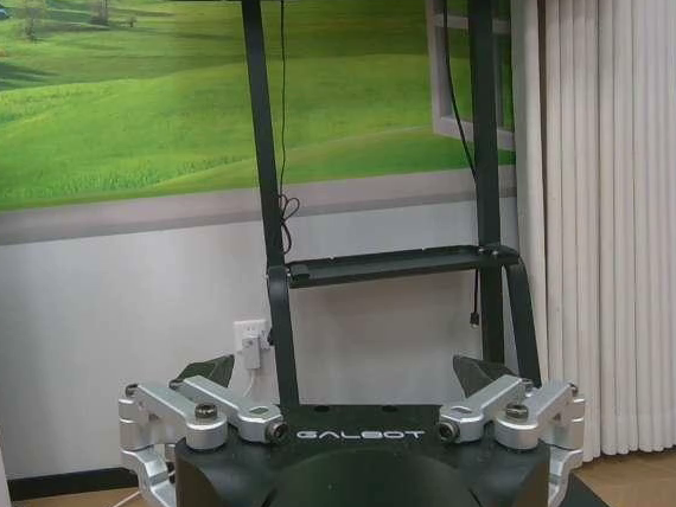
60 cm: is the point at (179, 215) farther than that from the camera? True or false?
True.
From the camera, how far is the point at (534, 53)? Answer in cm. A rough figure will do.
107 cm.
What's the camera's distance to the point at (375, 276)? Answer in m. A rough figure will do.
0.93 m.
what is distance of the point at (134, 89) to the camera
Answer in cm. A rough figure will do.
112 cm.
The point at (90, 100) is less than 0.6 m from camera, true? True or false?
False.
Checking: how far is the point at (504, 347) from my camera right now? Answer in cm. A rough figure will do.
124 cm.
